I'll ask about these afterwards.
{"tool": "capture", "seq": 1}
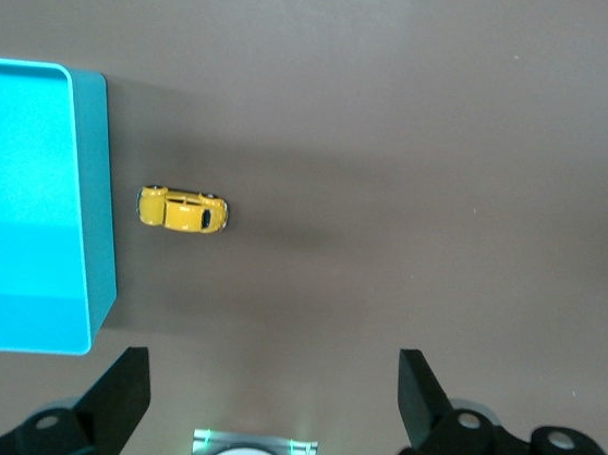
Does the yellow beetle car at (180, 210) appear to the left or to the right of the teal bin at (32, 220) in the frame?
right
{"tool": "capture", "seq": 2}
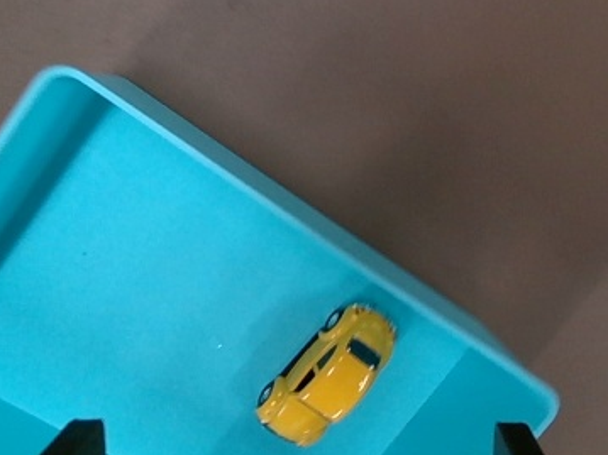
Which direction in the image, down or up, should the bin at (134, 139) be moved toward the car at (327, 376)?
down
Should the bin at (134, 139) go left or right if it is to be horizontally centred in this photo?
right
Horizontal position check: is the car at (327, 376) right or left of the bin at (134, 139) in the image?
right
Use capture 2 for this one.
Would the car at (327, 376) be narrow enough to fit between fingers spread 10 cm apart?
yes
